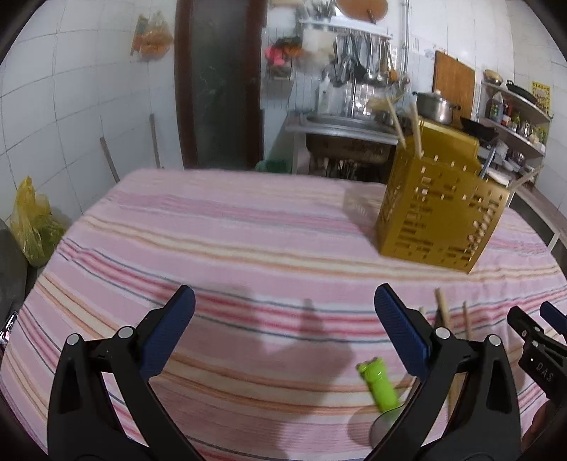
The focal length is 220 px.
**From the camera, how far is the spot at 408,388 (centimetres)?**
12.0 centimetres

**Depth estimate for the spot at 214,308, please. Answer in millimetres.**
183 millimetres

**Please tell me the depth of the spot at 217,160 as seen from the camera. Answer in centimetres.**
158.4 centimetres

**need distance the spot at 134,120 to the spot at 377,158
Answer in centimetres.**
157.4 centimetres

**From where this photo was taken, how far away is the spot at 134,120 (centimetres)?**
114.3 centimetres

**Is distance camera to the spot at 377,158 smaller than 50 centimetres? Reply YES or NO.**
NO

